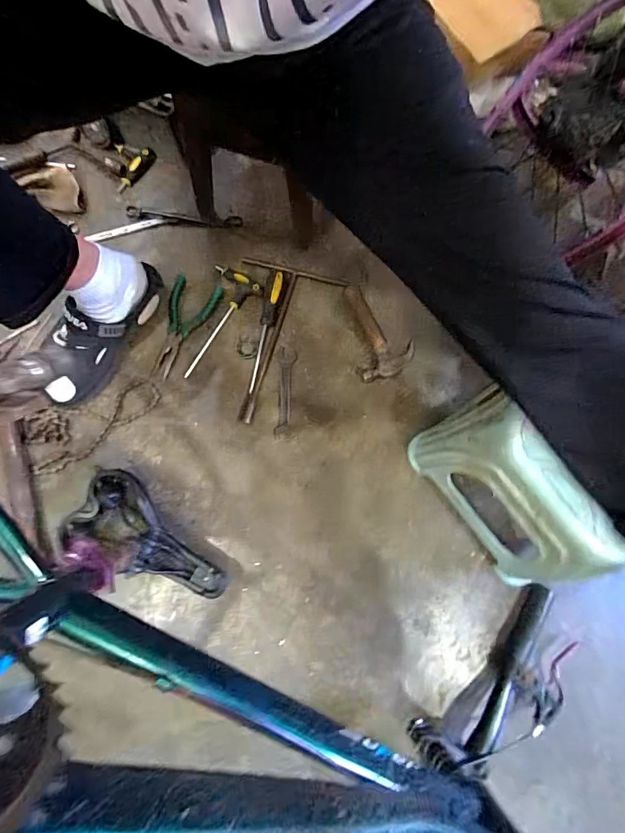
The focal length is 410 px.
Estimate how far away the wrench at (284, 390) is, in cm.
70.2
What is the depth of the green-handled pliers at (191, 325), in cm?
71.9
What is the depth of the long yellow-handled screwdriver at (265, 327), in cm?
71.0
